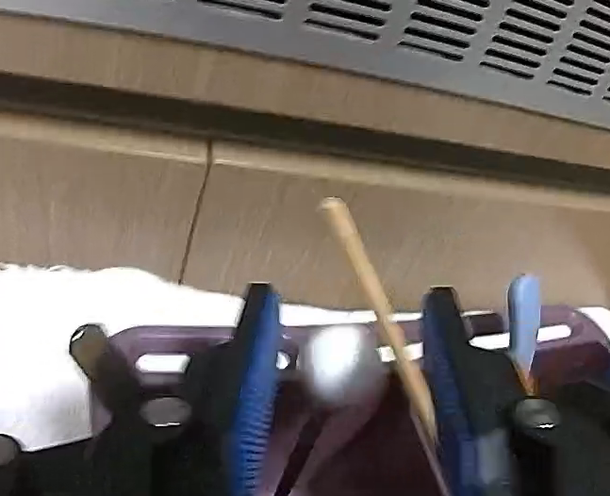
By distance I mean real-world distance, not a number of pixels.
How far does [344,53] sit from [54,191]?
0.137m

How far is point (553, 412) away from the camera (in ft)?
0.262

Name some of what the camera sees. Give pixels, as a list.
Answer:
- metal-ended utensil [339,365]

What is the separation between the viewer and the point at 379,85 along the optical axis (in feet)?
0.717

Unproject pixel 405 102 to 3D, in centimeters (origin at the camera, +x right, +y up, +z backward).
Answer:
(4.1, 5.8, -22.6)

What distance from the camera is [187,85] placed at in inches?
8.01

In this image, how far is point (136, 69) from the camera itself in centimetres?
19.4

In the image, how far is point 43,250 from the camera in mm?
259

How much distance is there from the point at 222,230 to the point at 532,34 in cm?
16.2

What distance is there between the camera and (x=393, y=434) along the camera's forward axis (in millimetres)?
197

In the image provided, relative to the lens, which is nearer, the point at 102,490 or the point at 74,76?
the point at 102,490

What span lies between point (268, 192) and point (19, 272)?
129mm

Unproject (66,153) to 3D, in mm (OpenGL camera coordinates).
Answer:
(-98, 36, -222)

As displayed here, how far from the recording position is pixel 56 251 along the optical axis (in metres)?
0.260

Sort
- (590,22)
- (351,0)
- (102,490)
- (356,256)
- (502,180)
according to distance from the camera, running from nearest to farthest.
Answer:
(102,490), (356,256), (351,0), (590,22), (502,180)

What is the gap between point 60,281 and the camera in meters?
0.265

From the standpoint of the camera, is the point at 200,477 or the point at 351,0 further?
the point at 351,0

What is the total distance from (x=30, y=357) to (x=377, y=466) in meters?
0.156
